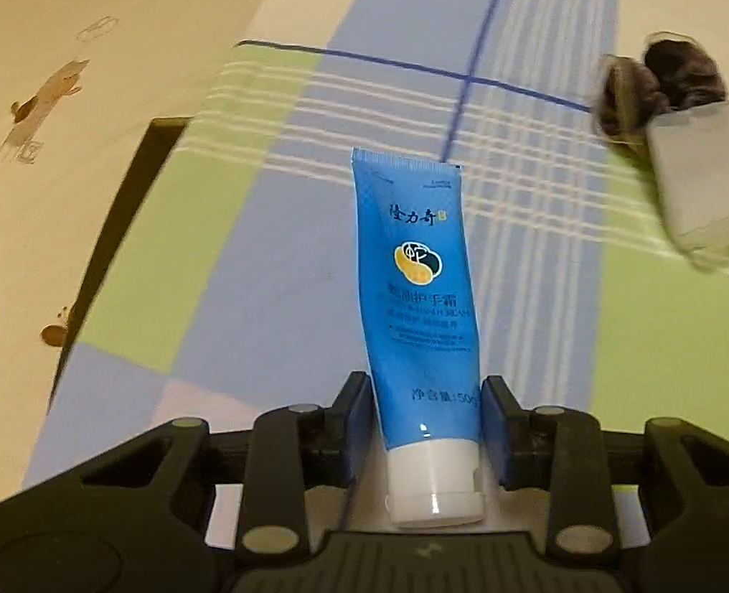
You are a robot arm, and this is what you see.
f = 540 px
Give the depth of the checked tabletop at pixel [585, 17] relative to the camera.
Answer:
25.7 centimetres.
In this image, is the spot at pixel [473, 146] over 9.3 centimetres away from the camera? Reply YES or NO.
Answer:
YES.
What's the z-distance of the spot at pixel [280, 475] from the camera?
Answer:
8.2 centimetres.
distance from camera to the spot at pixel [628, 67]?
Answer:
19.3 centimetres.
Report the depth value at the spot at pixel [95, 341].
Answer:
19.6 centimetres.
